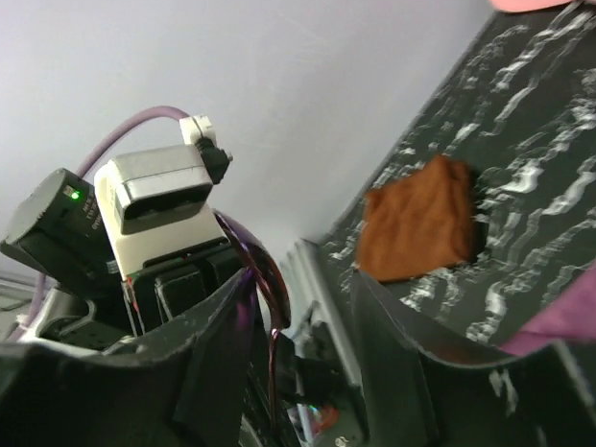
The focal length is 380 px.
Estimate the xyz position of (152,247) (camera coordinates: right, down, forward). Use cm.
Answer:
(-7.6, 1.2, 19.7)

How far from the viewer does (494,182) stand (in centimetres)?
43.7

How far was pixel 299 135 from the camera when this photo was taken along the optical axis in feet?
2.140

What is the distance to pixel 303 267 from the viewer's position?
728 millimetres

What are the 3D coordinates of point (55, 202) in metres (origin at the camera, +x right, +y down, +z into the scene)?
(-0.140, -0.012, 0.217)

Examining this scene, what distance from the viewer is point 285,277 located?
30.43 inches

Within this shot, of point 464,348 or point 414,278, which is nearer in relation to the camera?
point 464,348

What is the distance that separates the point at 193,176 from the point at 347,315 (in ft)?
1.488

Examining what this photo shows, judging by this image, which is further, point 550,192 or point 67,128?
point 67,128

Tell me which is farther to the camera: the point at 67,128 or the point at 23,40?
the point at 67,128

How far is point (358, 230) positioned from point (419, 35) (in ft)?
1.065

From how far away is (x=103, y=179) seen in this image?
0.178 metres

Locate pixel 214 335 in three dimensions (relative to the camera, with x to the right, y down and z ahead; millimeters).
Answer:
(-18, 24, 82)

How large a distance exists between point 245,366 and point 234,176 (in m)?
0.578

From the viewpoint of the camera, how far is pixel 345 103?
0.633 m

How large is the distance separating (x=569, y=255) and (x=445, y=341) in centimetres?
34.7

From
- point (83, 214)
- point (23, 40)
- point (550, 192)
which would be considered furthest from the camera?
point (23, 40)

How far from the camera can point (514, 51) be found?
479 mm

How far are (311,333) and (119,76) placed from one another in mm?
493

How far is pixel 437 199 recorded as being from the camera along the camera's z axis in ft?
1.514

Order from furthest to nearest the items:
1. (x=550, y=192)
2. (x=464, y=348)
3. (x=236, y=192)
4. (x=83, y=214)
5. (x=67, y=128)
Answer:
(x=236, y=192) > (x=67, y=128) > (x=550, y=192) > (x=83, y=214) > (x=464, y=348)

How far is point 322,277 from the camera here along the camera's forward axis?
2.202ft

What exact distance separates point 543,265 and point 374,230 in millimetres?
230
